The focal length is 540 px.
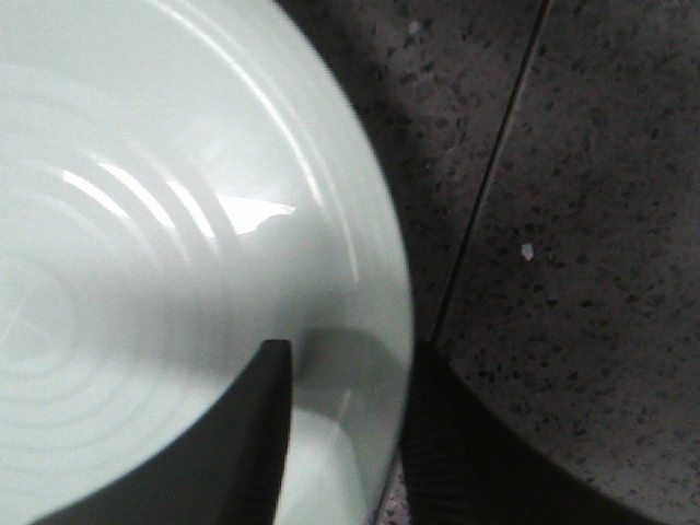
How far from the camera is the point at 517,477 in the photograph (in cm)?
6.8

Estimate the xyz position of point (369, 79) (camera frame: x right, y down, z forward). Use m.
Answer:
(0.005, -0.036, 0.122)

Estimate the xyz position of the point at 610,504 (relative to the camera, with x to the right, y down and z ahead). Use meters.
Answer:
(0.030, 0.031, 0.062)

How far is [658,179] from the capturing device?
12.2 cm

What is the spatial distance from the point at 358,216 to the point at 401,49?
0.04 metres

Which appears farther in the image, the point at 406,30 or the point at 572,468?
the point at 406,30

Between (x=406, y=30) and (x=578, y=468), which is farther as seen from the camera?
(x=406, y=30)

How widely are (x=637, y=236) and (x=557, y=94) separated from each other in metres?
0.04

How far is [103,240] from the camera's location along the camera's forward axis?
122mm

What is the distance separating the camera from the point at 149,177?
0.386 ft

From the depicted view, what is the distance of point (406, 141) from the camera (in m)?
0.12

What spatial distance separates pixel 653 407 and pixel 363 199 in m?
0.09

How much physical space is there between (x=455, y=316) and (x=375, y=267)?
0.04 m

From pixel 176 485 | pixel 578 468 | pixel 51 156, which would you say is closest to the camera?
pixel 176 485

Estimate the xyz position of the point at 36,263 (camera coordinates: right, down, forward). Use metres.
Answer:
(-0.070, 0.006, 0.124)

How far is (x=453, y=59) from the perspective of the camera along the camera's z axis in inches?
4.72

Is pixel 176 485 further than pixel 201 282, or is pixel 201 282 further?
pixel 201 282

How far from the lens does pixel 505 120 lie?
0.12 meters

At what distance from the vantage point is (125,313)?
127 millimetres

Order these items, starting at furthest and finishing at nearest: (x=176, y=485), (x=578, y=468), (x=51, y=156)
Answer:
(x=51, y=156)
(x=578, y=468)
(x=176, y=485)

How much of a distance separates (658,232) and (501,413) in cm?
5.9

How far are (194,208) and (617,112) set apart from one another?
9.6 centimetres

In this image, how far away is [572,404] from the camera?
104mm
